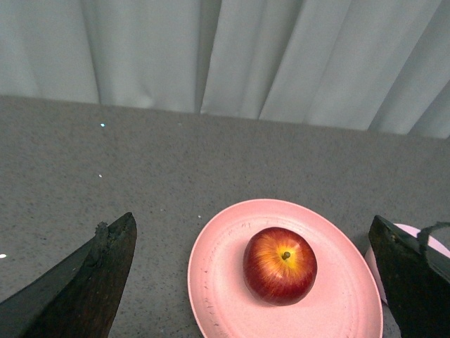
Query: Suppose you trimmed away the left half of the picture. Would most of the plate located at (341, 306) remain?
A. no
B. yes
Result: B
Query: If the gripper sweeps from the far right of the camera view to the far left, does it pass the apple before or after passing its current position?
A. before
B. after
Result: A
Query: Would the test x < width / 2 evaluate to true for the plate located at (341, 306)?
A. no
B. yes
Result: A
